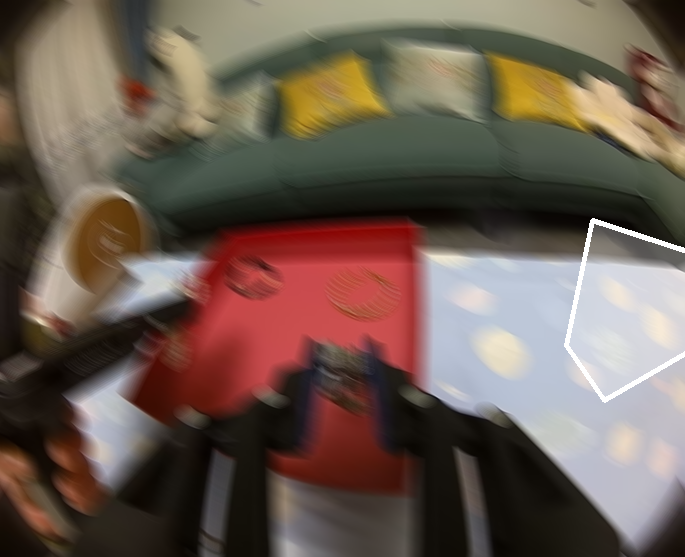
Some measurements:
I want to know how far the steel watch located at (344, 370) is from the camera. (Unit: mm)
110 mm
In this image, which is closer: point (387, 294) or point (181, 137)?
point (387, 294)
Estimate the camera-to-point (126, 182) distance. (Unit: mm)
883 mm
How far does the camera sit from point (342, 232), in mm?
285 mm
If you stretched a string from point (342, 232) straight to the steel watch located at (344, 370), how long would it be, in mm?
196 mm
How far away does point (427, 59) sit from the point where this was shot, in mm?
768 mm
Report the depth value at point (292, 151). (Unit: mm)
820 mm
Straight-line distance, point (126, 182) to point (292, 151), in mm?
862 mm
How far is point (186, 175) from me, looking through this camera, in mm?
943 mm
